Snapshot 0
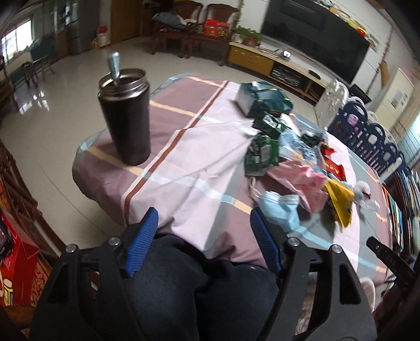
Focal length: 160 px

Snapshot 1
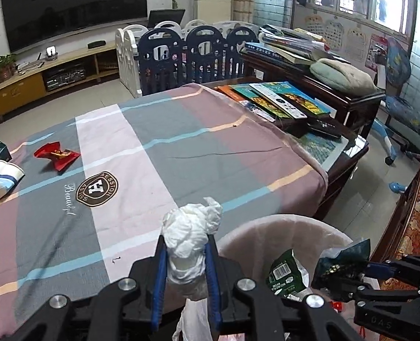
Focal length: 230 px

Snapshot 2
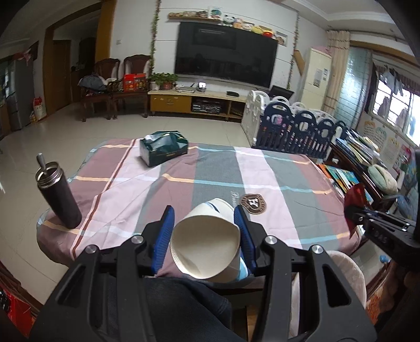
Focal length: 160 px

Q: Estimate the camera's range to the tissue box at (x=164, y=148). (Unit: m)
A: 0.524 m
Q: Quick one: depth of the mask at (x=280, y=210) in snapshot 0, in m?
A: 0.233 m
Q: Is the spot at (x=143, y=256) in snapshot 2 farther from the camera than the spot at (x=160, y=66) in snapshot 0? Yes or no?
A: No
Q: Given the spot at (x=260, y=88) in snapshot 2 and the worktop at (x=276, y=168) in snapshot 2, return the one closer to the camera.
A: The worktop at (x=276, y=168) in snapshot 2
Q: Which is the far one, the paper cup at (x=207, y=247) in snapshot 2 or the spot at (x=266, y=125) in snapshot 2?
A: The spot at (x=266, y=125) in snapshot 2
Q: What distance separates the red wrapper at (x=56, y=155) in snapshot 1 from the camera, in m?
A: 0.385 m
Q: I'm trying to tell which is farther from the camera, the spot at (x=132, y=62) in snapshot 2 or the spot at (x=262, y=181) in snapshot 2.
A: The spot at (x=132, y=62) in snapshot 2
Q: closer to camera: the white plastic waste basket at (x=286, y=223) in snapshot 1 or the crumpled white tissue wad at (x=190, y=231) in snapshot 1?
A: The crumpled white tissue wad
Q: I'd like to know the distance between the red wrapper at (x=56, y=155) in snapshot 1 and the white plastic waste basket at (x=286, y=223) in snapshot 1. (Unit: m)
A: 0.448 m
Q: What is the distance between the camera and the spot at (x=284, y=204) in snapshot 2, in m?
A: 0.446 m
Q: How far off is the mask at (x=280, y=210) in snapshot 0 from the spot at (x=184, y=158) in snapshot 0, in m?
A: 0.196 m
